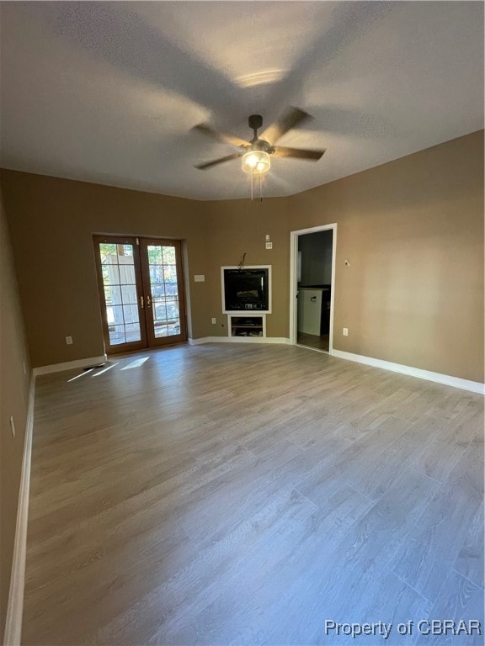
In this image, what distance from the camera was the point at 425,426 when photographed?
236 cm

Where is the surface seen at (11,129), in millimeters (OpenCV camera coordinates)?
(-2180, -1831, 2439)

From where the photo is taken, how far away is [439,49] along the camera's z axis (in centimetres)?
169

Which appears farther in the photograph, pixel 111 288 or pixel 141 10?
pixel 111 288

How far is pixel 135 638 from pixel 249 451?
1164mm

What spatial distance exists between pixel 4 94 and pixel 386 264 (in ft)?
14.0

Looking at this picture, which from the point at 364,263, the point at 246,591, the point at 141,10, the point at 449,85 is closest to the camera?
the point at 246,591

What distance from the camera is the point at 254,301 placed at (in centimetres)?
521

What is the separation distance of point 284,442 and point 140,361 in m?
2.99

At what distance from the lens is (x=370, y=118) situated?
7.89ft

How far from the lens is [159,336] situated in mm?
5098

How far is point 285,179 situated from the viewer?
3.90m

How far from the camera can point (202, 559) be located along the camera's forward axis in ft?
4.23

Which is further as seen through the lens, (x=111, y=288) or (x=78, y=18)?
(x=111, y=288)

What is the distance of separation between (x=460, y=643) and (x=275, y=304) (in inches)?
174

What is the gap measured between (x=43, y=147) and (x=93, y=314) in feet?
7.30

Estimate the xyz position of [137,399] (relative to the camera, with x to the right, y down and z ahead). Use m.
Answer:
(-1.19, 0.88, 2.94)

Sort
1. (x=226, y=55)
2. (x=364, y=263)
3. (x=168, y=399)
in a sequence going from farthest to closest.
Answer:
(x=364, y=263), (x=168, y=399), (x=226, y=55)

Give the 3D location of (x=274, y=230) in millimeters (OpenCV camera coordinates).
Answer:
(613, -1745, 4895)

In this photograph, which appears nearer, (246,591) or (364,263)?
(246,591)

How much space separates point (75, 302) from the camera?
3.97m

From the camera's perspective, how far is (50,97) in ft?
6.75

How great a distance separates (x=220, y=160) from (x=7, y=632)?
10.5 ft
